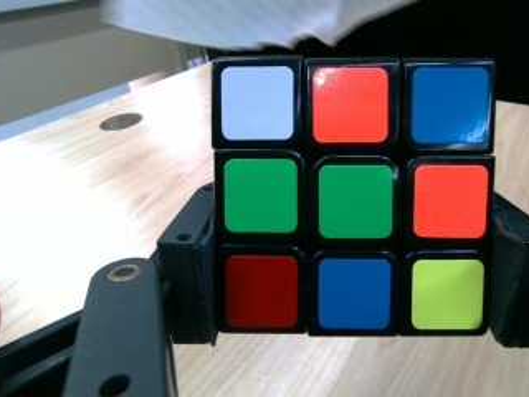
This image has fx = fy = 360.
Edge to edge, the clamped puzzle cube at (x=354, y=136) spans 5.8 centimetres.
